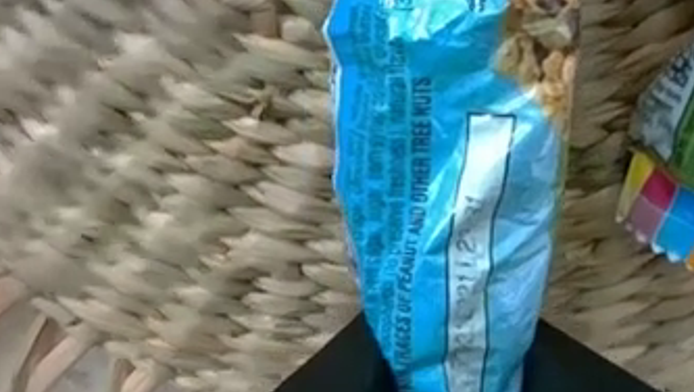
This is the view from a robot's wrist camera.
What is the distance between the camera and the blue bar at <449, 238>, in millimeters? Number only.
78
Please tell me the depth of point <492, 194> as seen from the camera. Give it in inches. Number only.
3.0
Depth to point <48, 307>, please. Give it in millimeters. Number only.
119
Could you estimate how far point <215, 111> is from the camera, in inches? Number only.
4.2
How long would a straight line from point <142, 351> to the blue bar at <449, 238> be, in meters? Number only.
0.067
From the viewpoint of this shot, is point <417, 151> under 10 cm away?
yep
